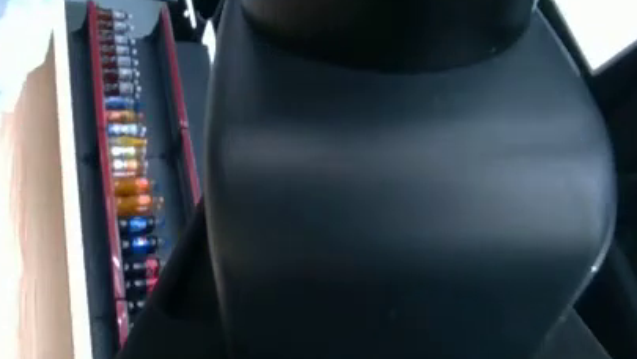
What's the z-distance of the surface at x=338, y=173 from the camera?
Answer:
About 5.1 centimeters from the camera.
Determine whether the surface at x=305, y=85 is positioned at a distance of less than 10 centimeters from the camera.
Answer:
yes
Distance, the surface at x=305, y=85 to the surface at x=393, y=172?
Answer:
They're about 1.3 centimeters apart.
How far from the camera would you say the surface at x=393, y=172 is?
Answer:
I'd say 5.2 centimeters.
